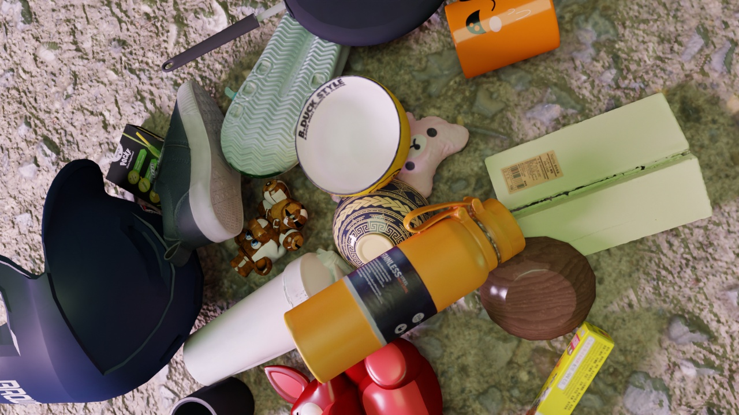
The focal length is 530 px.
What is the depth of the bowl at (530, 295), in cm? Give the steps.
Edges: (479, 288), (595, 288)
Real span parallel to the image plane ~ 11.8 cm
Span in pixels = 595 - 479 = 116 px
Distance from the camera = focal length * real span / span in pixels = 530 * 11.8 / 116 = 53.9 cm
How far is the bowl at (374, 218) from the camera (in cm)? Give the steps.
Edges: (335, 245), (420, 193)
Real span parallel to the image plane ~ 10.6 cm
Span in pixels = sqrt((420 - 335)**2 + (245 - 193)**2) = 100 px
Distance from the camera = focal length * real span / span in pixels = 530 * 10.6 / 100 = 56.2 cm
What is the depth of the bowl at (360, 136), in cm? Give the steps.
Edges: (351, 75), (351, 197)
Real span parallel to the image plane ~ 12.4 cm
Span in pixels = 197 - 75 = 122 px
Distance from the camera = focal length * real span / span in pixels = 530 * 12.4 / 122 = 53.9 cm
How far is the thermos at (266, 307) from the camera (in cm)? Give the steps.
Edges: (193, 378), (348, 265)
Real span parallel to the image plane ~ 22.3 cm
Span in pixels = sqrt((348 - 193)**2 + (378 - 265)**2) = 192 px
Distance from the camera = focal length * real span / span in pixels = 530 * 22.3 / 192 = 61.6 cm
